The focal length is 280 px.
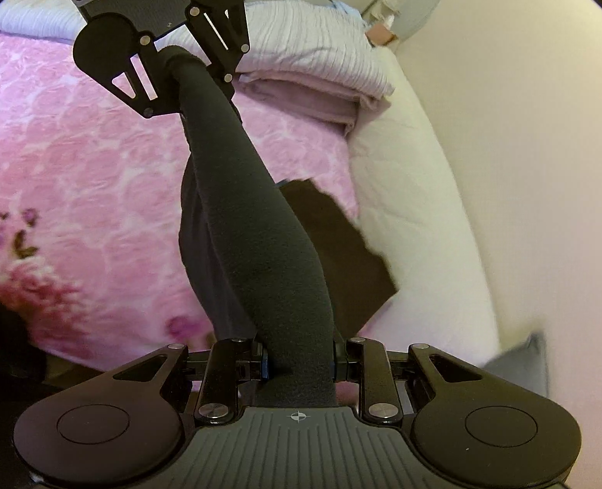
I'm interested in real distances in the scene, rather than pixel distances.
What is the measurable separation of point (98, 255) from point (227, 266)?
1.506ft

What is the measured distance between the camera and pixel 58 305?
0.339 metres

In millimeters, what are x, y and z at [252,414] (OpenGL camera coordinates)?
(-10, -37, -54)

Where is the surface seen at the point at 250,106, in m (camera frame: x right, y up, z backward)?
(-0.162, 0.455, -0.845)

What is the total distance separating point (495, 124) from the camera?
29.09 inches

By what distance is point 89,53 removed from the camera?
0.106 meters

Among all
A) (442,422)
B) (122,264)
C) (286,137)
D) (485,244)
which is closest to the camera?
(442,422)

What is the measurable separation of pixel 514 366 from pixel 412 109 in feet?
2.953

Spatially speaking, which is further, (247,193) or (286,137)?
(286,137)

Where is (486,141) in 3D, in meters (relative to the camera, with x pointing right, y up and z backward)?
(0.631, 0.354, -0.766)

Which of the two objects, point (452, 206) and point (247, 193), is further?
point (452, 206)

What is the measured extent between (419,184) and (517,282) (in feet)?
1.287

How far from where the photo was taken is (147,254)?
47.3 centimetres

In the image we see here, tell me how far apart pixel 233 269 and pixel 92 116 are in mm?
738

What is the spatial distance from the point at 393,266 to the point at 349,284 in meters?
0.208

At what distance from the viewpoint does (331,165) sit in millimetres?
913

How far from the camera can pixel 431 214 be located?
692 mm

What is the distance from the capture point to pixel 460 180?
0.831 metres

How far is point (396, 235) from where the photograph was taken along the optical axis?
28.21 inches

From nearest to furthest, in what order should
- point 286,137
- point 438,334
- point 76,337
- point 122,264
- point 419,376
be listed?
1. point 419,376
2. point 76,337
3. point 122,264
4. point 438,334
5. point 286,137

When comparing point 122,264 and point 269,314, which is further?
point 122,264

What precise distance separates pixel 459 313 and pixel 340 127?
2.760 feet

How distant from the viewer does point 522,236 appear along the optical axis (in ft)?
1.963
